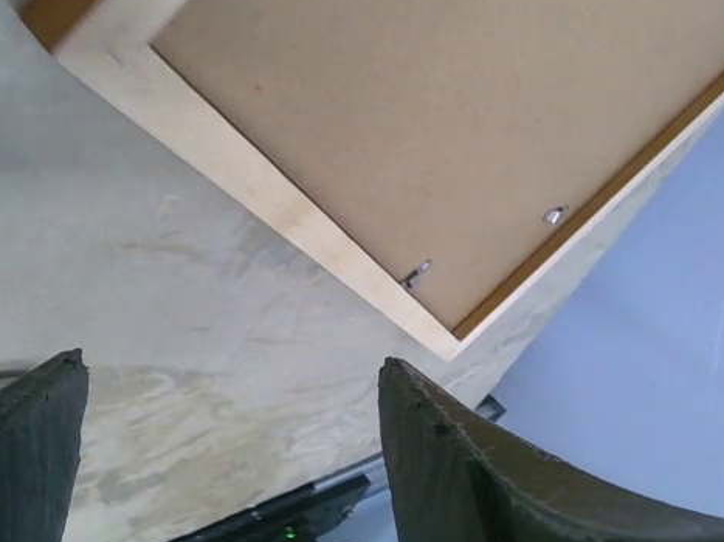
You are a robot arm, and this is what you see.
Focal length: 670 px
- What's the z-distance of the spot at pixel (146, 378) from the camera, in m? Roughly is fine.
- around 0.26 m
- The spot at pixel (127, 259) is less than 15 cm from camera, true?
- no
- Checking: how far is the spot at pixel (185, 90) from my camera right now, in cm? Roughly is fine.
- around 16 cm
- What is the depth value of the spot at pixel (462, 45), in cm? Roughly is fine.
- around 23 cm
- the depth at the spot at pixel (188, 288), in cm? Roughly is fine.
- around 24 cm
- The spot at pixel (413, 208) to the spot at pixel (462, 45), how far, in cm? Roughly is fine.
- around 7 cm
